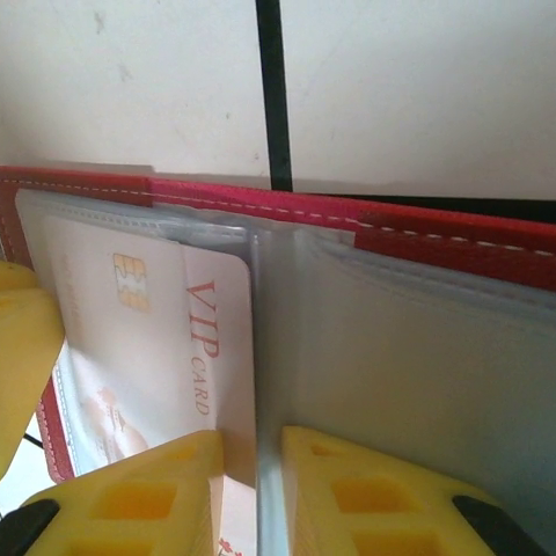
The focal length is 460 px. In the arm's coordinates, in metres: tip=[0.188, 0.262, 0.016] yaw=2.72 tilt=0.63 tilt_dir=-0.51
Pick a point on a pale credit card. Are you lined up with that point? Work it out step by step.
Pale credit card: at (155, 364)
Spot straight below the gripper: (251, 451)
Offset right in the image ≈ -0.022 m
Offset up in the image ≈ 0.015 m
Image right, in the arm's axes = (cos(yaw), sin(yaw)) = (cos(2.72), sin(2.72)) = (-0.912, 0.409)
Image up, in the arm's axes = (-sin(yaw), cos(yaw)) = (-0.409, -0.912)
Move = offset right × image right + offset up × image up = -0.022 × (-0.912, 0.409) + 0.015 × (-0.409, -0.912) = (0.014, -0.023) m
Goal = tip + move = (0.188, 0.262) + (0.014, -0.023) = (0.202, 0.239) m
Distance to move = √(0.014² + (-0.023)²) = 0.027 m
Lined up (within 0.02 m)? 0.027 ≥ 0.02, so no
